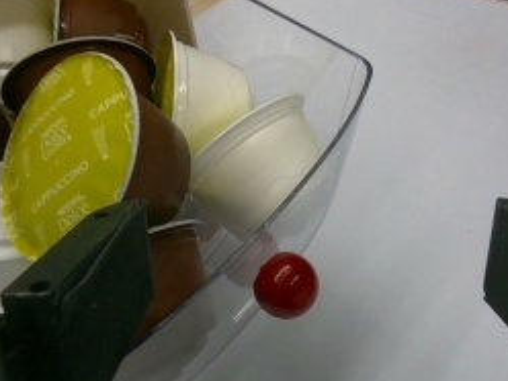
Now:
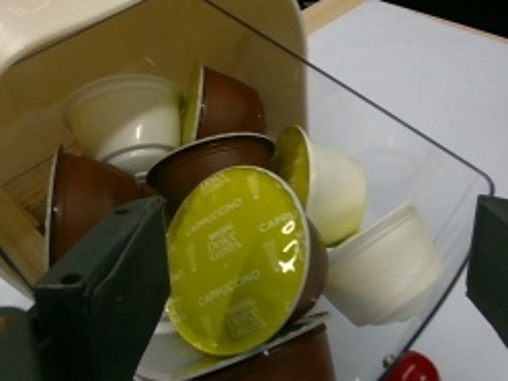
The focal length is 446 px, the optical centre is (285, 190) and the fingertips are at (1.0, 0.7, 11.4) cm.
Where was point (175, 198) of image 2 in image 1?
[19, 106]
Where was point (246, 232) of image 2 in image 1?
[76, 122]
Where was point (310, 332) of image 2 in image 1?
[164, 233]
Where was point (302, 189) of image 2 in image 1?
[168, 94]
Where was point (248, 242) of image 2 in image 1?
[78, 133]
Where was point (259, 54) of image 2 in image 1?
out of view
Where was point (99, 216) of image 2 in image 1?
out of view
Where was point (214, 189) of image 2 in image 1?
[51, 85]
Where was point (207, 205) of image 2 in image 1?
[43, 104]
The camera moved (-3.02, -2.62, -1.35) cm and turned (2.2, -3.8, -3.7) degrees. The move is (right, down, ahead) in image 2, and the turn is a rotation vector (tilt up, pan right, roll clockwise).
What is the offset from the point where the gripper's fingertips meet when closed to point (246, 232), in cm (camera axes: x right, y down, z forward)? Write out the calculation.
Match in image 1: (76, 122)
Lens distortion: small
With the camera's turn undone = (76, 122) rotated by (-2.2, 3.8, 3.7) degrees = (116, 129)
Disparity in x = 116 - 246 = -130 px
Pixels from centre = 116 - 285 = -169 px
Depth = (focal length * move right - pixels from centre * move ahead) / disparity = (446 * (-3.02) - (-169) * (-1.35)) / (-130) = (-1346.92 - 228.15) / (-130) = -1575.07 / (-130) = 12.1 cm
Right of the camera = (x - centre x) * depth / focal length = (246 - 285) * 12.1 / 446 = -1.1 cm
Down from the camera = (y - centre y) * depth / focal length = (232 - 190) * 12.1 / 446 = 1.1 cm
Offset = (right, down, depth) - fingertips = (-1.1, 1.1, 12.1) - (1.0, 0.7, 11.4) = (-2.1, 0.4, 0.7) cm
Is that point where the fingertips would close? maybe
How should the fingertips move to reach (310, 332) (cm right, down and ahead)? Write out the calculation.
Match in image 1: (164, 233)
Lens distortion: small
With the camera's turn undone = (164, 233) rotated by (-2.2, 3.8, 3.7) degrees = (192, 243)
Disparity in x = 192 - 310 = -118 px
Pixels from centre = 192 - 285 = -93 px
Depth = (focal length * move right - pixels from centre * move ahead) / disparity = (446 * (-3.02) - (-93) * (-1.35)) / (-118) = (-1346.92 - 125.55) / (-118) = -1472.47 / (-118) = 12.5 cm
Right of the camera = (x - centre x) * depth / focal length = (310 - 285) * 12.5 / 446 = 0.7 cm
Down from the camera = (y - centre y) * depth / focal length = (332 - 190) * 12.5 / 446 = 4.0 cm
Offset = (right, down, depth) - fingertips = (0.7, 4.0, 12.5) - (1.0, 0.7, 11.4) = (-0.3, 3.3, 1.1) cm
Is that point where the fingertips would close? no
